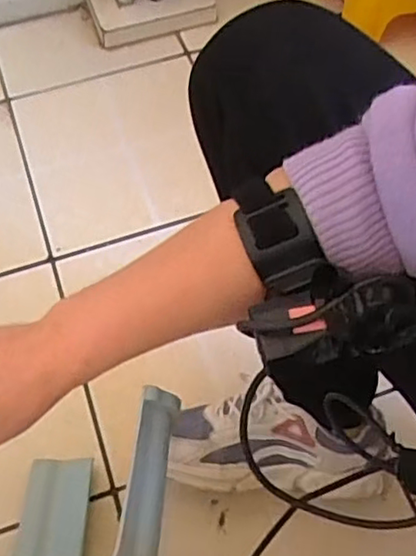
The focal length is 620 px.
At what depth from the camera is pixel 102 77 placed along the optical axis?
100.2 centimetres

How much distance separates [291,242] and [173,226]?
22.20 inches

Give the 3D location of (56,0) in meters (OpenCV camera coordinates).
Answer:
(-0.267, -0.489, 1.032)

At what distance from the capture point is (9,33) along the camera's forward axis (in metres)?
1.02

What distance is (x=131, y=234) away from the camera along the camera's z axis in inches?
33.93

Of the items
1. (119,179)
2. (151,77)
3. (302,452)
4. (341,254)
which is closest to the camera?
(341,254)

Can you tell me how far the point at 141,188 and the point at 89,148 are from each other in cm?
11.2

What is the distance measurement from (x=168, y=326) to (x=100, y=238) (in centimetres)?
54.3

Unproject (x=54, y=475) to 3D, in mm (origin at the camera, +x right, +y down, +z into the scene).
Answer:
(-176, 222, 716)

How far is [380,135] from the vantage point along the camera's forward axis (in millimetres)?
307

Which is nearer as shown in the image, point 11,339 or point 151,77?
point 11,339

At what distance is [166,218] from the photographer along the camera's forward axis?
0.88 meters

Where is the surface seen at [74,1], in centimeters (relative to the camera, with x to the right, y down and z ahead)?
(-23.6, -48.9, 104.0)

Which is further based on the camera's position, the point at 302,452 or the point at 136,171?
the point at 136,171

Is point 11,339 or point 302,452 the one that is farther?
point 302,452

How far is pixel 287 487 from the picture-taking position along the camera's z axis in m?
0.69

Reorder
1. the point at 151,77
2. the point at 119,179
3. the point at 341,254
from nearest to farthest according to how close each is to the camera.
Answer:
the point at 341,254 < the point at 119,179 < the point at 151,77

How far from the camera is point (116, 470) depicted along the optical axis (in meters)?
0.73

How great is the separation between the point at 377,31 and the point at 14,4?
0.63 metres

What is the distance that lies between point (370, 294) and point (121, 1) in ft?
2.90

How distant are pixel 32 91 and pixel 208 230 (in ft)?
2.48

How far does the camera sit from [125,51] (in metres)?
1.02

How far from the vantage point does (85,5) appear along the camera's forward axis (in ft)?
3.41
